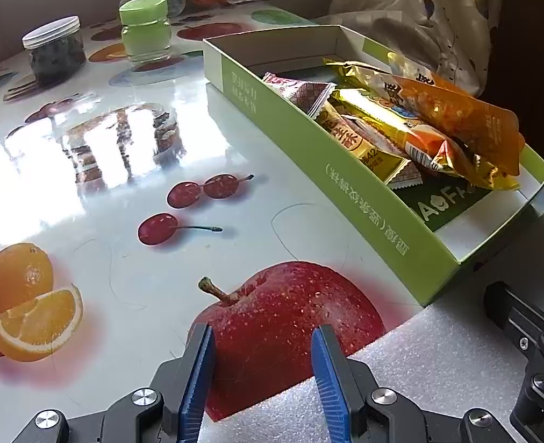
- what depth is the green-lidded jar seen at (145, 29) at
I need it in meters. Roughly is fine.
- Roughly 0.28 m
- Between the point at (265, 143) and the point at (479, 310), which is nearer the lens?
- The point at (479, 310)
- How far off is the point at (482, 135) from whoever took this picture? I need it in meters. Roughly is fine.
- Roughly 0.15 m
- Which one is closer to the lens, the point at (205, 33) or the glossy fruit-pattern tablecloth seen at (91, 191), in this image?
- The glossy fruit-pattern tablecloth seen at (91, 191)
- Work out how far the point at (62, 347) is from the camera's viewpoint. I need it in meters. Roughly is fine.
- Roughly 0.11 m
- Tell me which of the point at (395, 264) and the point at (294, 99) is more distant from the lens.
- The point at (294, 99)
